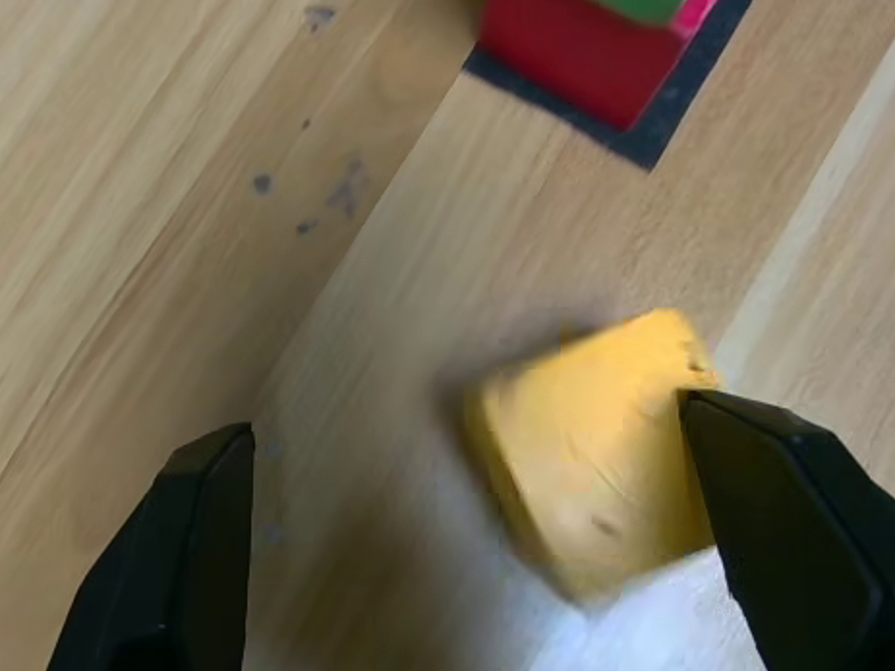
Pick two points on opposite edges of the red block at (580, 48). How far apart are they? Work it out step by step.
Actual span ≈ 4.0 cm
Edge pixels: (488, 6), (660, 85)
Apparent span = √((660 - 488)² + (85 - 6)²) = 189 px
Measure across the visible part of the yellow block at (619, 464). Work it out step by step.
Actual span ≈ 4.0 cm
Edge pixels: (568, 345), (662, 563)
Apparent span = √((662 - 568)² + (563 - 345)²) = 237 px
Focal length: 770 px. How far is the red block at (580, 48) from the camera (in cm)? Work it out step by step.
Distance from the camera = focal length · actual span / apparent span = 770 · 4.0 / 189 = 16.3 cm
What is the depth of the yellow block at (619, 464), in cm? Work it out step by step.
Distance from the camera = focal length · actual span / apparent span = 770 · 4.0 / 237 = 13.0 cm
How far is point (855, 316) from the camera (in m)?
0.167
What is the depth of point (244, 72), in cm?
18.1
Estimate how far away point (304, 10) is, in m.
0.182
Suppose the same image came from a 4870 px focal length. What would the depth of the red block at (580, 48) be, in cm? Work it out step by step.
Distance from the camera = focal length · actual span / apparent span = 4870 · 4.0 / 189 = 103.1 cm
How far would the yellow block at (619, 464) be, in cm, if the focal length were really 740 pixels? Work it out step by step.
Distance from the camera = focal length · actual span / apparent span = 740 · 4.0 / 237 = 12.5 cm
